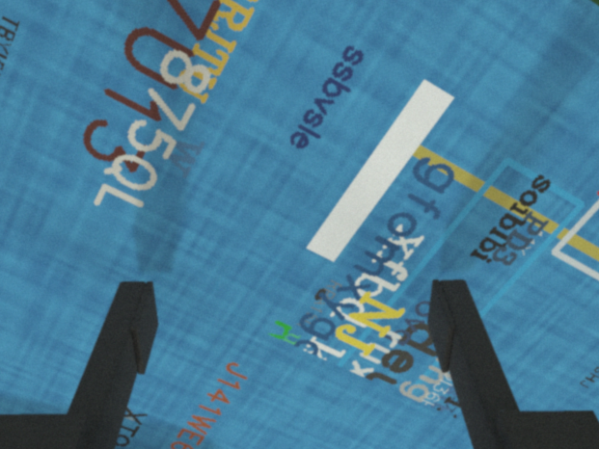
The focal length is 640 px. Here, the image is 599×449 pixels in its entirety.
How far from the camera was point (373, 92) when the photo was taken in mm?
140

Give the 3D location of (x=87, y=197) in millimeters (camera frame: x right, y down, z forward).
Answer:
(-50, -7, 152)

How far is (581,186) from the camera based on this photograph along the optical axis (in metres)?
0.152

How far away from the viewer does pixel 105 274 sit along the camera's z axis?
0.536 feet

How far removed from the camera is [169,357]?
177 millimetres

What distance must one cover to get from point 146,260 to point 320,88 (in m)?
0.062

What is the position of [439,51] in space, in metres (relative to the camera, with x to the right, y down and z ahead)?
(0.030, -0.037, 0.136)

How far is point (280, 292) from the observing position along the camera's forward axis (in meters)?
0.167

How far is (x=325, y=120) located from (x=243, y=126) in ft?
0.060

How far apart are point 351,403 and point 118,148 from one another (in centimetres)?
9.8

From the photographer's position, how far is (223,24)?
133 millimetres

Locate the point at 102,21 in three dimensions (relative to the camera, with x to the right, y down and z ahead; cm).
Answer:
(-4.1, -4.2, 13.2)

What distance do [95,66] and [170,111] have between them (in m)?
0.018

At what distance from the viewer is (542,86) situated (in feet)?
0.460

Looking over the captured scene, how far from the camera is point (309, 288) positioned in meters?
0.166

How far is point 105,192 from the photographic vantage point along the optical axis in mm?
152

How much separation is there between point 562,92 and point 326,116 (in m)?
0.052
